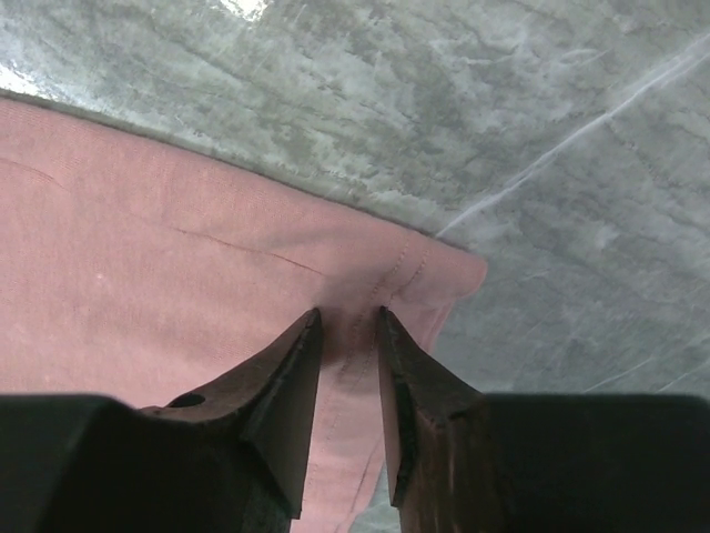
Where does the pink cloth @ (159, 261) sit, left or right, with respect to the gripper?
left
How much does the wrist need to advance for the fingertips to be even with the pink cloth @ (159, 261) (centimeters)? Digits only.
0.7
